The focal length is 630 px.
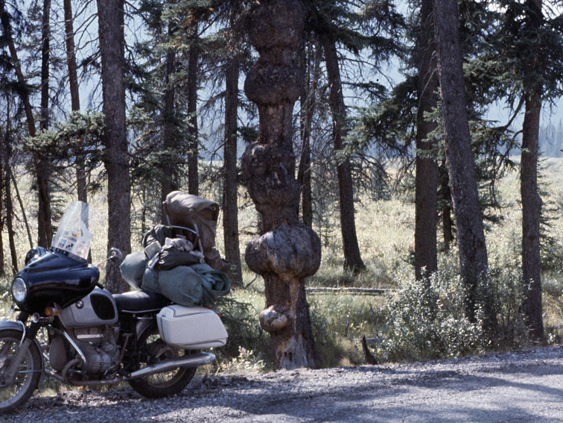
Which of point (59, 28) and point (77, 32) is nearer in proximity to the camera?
point (77, 32)

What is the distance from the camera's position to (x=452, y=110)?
37.8ft

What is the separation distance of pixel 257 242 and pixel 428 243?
10135 mm

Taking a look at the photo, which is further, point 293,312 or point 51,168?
point 51,168

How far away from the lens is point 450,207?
74.1ft

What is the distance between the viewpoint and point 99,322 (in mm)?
5784

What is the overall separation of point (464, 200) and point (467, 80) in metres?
4.59

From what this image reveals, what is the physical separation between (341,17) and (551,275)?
14248 millimetres

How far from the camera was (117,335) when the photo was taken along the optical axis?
6.06m

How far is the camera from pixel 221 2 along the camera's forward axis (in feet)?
33.3

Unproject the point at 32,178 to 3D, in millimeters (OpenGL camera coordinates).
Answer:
(-8142, 1072, -20320)

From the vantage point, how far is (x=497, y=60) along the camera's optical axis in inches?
549

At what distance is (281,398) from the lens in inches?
236

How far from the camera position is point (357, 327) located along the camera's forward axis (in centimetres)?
1528

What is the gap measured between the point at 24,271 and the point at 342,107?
13.6 metres

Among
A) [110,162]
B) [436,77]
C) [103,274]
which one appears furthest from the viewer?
[103,274]

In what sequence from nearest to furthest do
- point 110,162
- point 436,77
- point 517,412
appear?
point 517,412 < point 110,162 < point 436,77

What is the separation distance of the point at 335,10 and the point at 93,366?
390 inches

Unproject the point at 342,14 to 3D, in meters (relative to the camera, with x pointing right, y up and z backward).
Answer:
(1.28, 4.16, -13.34)

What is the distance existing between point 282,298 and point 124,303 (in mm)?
3631

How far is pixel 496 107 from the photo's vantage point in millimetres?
15705

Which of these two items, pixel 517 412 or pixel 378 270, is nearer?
pixel 517 412

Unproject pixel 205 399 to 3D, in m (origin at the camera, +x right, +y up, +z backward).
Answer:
(-0.72, -1.77, -6.05)
